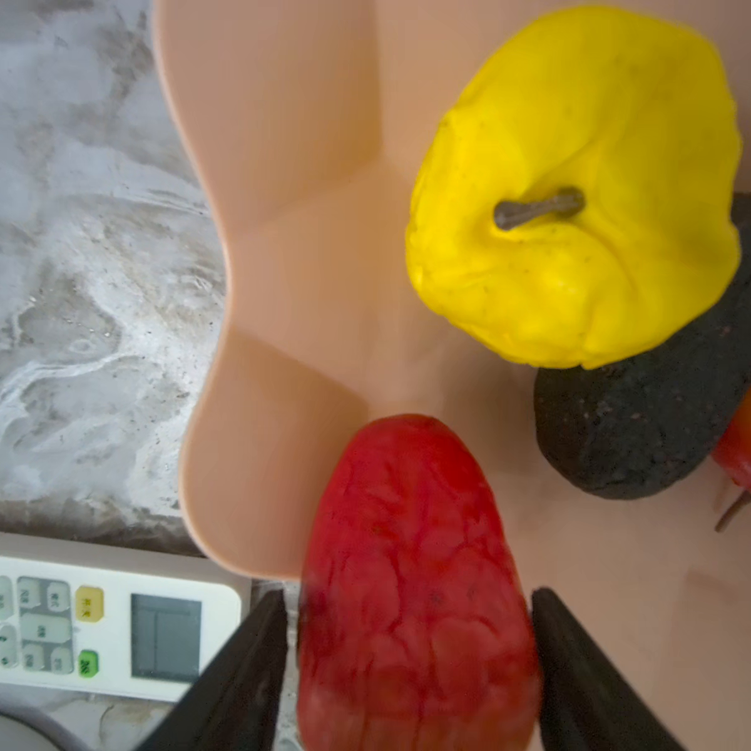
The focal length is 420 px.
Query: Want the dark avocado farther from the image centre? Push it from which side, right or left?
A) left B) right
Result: A)
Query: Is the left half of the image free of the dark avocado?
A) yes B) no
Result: A)
